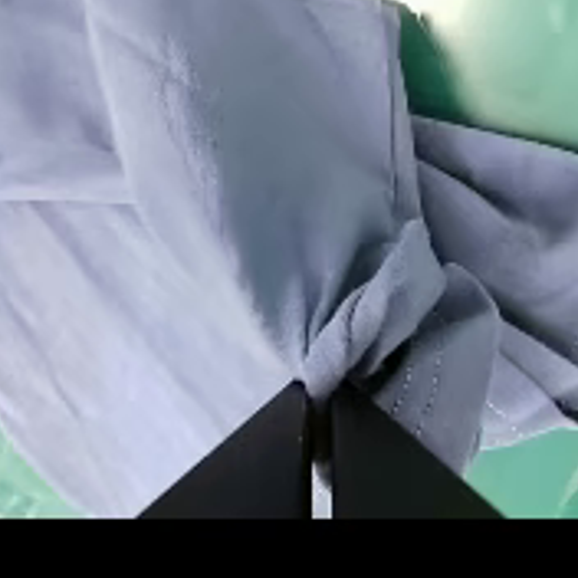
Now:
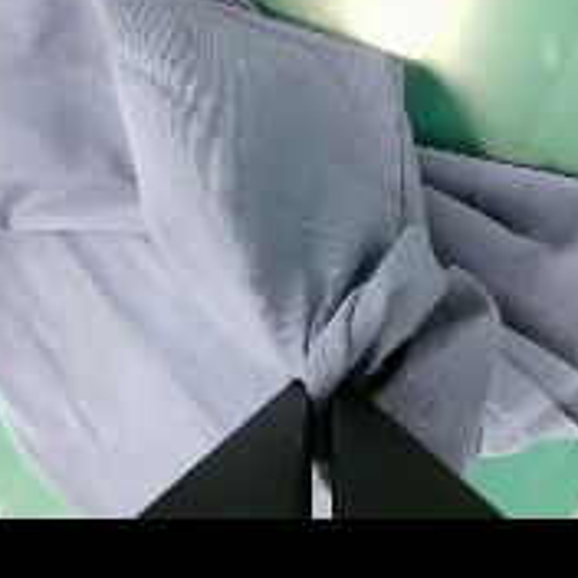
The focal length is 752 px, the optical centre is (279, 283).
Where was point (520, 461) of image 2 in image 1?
[515, 447]
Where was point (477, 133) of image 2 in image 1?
[475, 105]
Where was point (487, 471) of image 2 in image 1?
[481, 457]
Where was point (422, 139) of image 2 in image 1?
[415, 112]
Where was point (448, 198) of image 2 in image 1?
[443, 176]
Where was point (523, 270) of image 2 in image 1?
[521, 254]
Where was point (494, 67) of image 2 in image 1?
[493, 34]
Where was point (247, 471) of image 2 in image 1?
on the gripper
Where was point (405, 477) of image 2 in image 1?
on the gripper
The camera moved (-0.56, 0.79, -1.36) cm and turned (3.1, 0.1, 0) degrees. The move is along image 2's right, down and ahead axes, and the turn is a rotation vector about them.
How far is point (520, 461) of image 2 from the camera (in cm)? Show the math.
Same point in image 1: (515, 447)
Lens distortion: small
With the camera's turn undone = (515, 447) rotated by (-3.1, -0.1, 0) degrees = (517, 490)
Disparity in y = 490 - 461 = 29 px
Pixels from centre = 490 - 283 = 207 px
Depth = (focal length · move down - pixels from centre · move ahead) / disparity = (752 · 0.79 - 207 · (-1.36)) / 29 = (594.08 - (-281.52)) / 29 = 875.6 / 29 = 30.2 cm
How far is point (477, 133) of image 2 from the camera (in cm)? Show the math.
Same point in image 1: (475, 105)
Lens distortion: small
With the camera's turn undone = (475, 105) rotated by (-3.1, -0.1, 0) degrees = (471, 148)
Disparity in y = 148 - 133 = 15 px
Pixels from centre = 148 - 283 = -135 px
Depth = (focal length · move down - pixels from centre · move ahead) / disparity = (752 · 0.79 - (-135) · (-1.36)) / 15 = (594.08 - 183.6) / 15 = 410.48 / 15 = 27.4 cm
